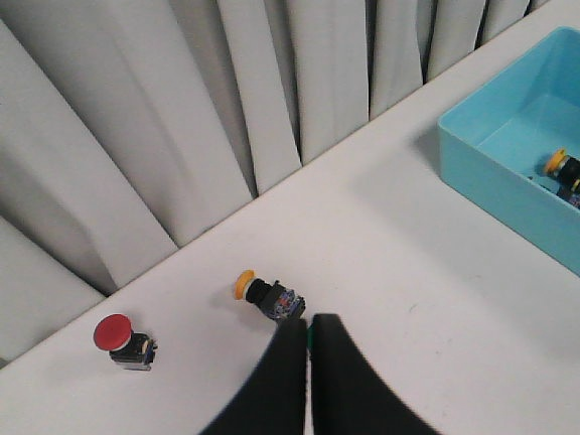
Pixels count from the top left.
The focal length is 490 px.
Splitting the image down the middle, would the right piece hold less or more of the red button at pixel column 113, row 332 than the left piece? Less.
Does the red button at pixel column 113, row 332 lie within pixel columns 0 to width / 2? Yes.
